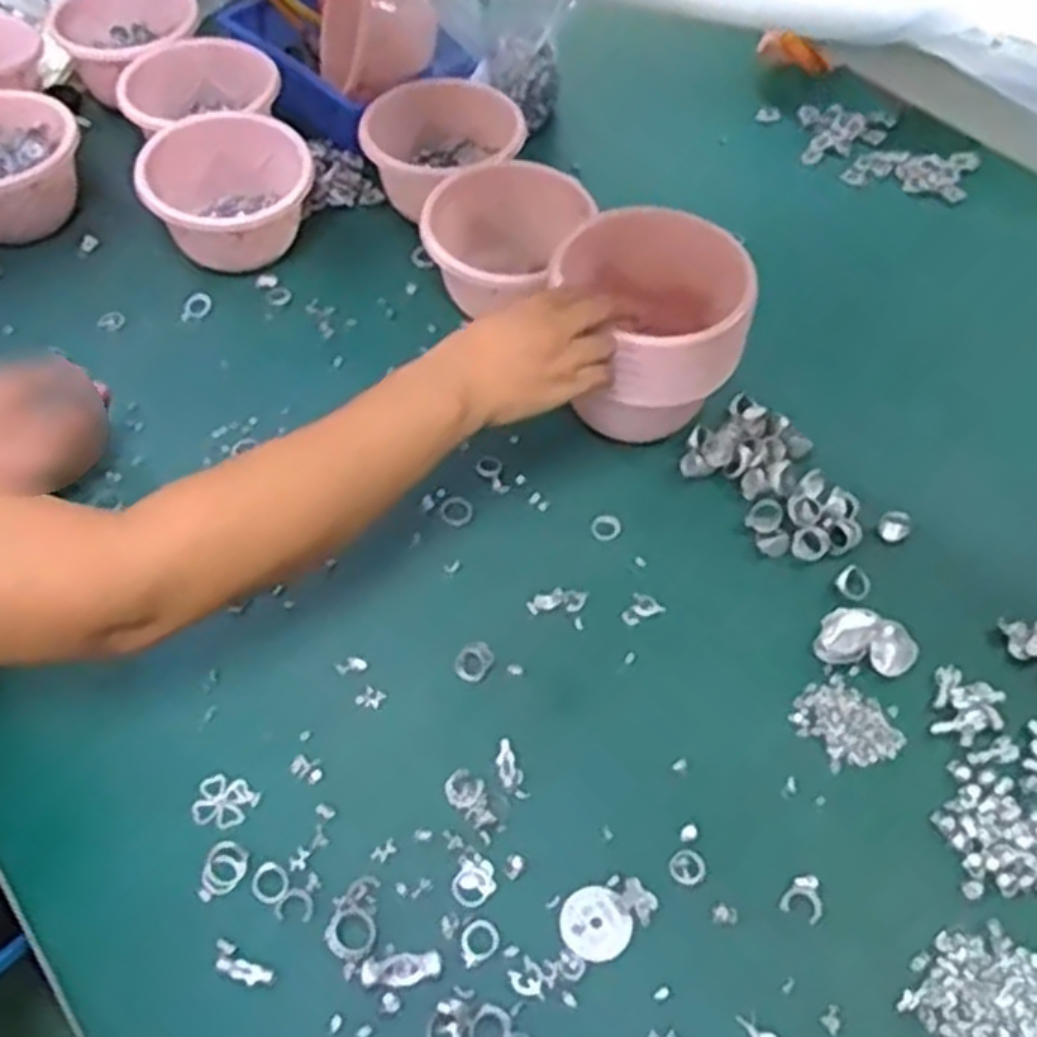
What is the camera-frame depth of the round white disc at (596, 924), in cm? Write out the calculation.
Opposite edges: (597, 885), (597, 964)
Real size across the view ≈ 4.7 cm
Size in the image = 964 - 885 = 79 px
Focal length ≈ 1040 px
Depth = focal length · real size / size in the image = 1040 · 4.7 / 79 = 61.9 cm
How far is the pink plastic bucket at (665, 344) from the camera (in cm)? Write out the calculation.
Opposite edges: (653, 206), (653, 442)
Real size across the view ≈ 18.3 cm
Size in the image = 442 - 206 = 236 px
Depth = focal length · real size / size in the image = 1040 · 18.3 / 236 = 80.6 cm
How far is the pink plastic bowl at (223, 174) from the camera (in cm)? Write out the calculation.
Opposite edges: (133, 183), (312, 183)
Real size across the view ≈ 16.3 cm
Size in the image = 312 - 133 = 179 px
Depth = focal length · real size / size in the image = 1040 · 16.3 / 179 = 94.7 cm
